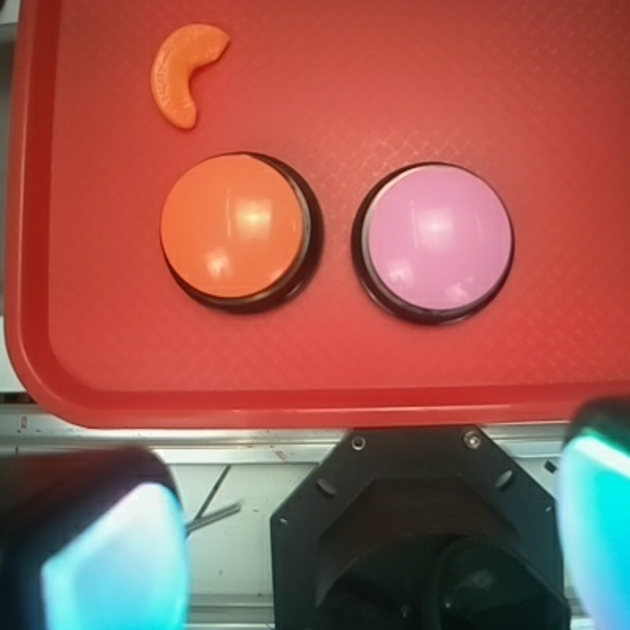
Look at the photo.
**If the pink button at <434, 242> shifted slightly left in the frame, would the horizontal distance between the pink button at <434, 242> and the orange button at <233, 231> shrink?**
Yes

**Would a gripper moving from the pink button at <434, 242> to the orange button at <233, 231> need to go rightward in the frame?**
No

